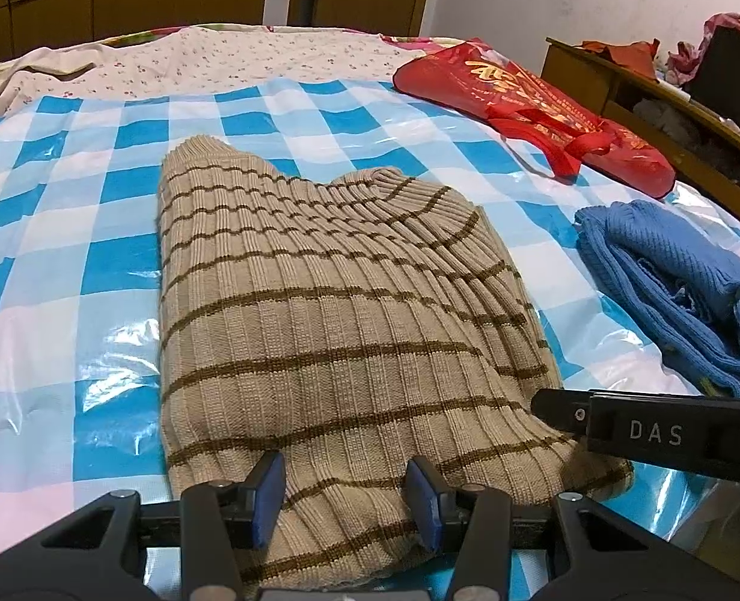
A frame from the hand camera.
In the real scene, the spot at (122, 255) and the spot at (336, 22) are separated by 108.7 in, point to point.
From the viewpoint of this photo, the spot at (362, 27) is 98.4 in away.
Measured point to point, the spot at (656, 180) and the spot at (256, 500) are 23.7 in apart.
The spot at (85, 224) is at a depth of 10.4 in.
